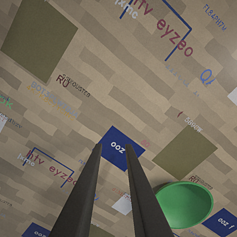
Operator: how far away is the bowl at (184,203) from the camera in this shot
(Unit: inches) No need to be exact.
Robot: about 8 inches
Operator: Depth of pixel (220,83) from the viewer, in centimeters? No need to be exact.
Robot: about 15 centimeters
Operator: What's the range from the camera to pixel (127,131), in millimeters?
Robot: about 161 millimeters
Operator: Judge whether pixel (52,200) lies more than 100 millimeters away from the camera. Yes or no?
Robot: yes
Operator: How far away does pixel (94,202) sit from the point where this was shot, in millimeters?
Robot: about 195 millimeters
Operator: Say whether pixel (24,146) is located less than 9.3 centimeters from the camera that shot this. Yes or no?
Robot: no
